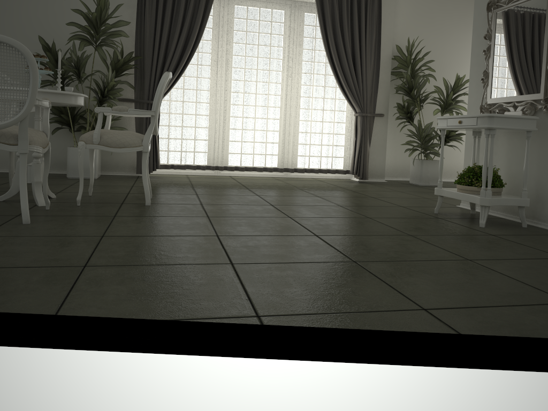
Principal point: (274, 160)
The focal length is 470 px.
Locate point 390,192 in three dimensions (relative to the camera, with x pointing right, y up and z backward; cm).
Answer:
(132, -36, -536)

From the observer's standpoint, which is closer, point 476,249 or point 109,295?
point 109,295

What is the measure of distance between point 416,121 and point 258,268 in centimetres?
576

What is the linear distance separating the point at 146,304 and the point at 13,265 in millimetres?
746

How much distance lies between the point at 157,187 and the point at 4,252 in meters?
2.74

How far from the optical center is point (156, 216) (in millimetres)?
3195

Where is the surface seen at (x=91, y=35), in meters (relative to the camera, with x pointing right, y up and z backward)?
(-1.97, 1.36, -5.11)

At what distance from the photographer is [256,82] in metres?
6.28

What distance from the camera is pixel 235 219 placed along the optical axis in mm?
3231

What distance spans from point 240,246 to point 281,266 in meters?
0.40

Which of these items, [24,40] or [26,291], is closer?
[26,291]

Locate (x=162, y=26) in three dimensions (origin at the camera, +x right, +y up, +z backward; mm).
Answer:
(-1385, 1676, -5893)

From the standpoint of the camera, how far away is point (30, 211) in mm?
3160

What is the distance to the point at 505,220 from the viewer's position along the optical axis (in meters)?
3.70

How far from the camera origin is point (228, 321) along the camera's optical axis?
4.76 feet

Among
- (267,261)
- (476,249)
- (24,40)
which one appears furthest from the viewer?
(24,40)

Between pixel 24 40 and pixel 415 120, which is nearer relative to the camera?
pixel 24 40

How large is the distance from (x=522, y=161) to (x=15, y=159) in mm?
5488

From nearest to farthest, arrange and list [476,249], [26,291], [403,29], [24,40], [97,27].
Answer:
[26,291] → [476,249] → [97,27] → [24,40] → [403,29]

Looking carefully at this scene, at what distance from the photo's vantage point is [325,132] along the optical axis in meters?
6.58

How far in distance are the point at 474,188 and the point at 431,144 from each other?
9.53 feet

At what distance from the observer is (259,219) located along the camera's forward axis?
128 inches

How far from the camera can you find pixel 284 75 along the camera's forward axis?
21.0ft
